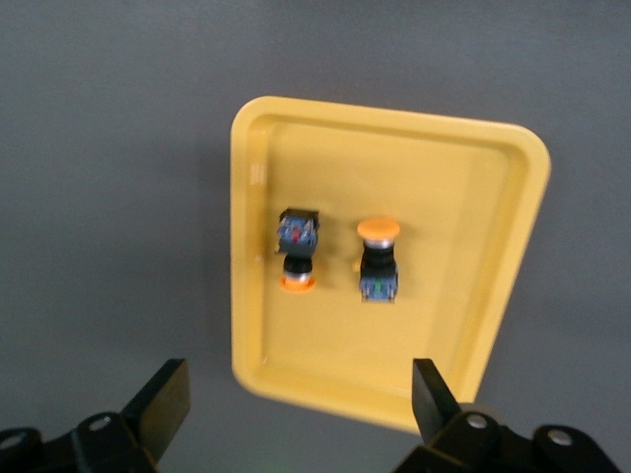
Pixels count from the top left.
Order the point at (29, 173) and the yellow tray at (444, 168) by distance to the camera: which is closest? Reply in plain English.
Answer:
The yellow tray at (444, 168) is closer to the camera.
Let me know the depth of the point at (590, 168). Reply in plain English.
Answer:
Looks like 31.5 cm.
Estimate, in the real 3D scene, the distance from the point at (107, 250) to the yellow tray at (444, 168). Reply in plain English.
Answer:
~39.2 cm
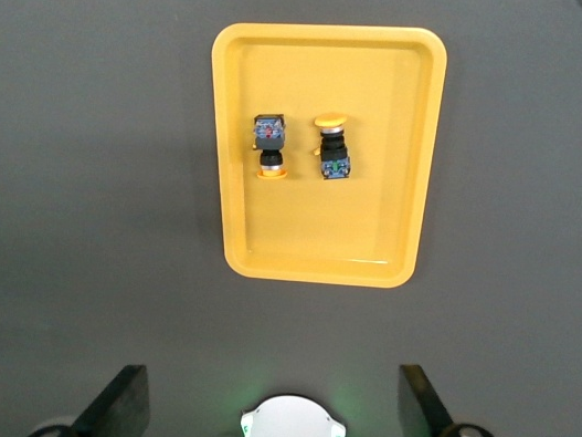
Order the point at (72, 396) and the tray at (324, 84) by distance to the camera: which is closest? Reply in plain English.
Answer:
The tray at (324, 84) is closer to the camera.
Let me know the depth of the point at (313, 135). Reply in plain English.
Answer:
Looks like 55.0 cm.
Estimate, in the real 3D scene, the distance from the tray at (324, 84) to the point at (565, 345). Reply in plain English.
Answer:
~52.5 cm
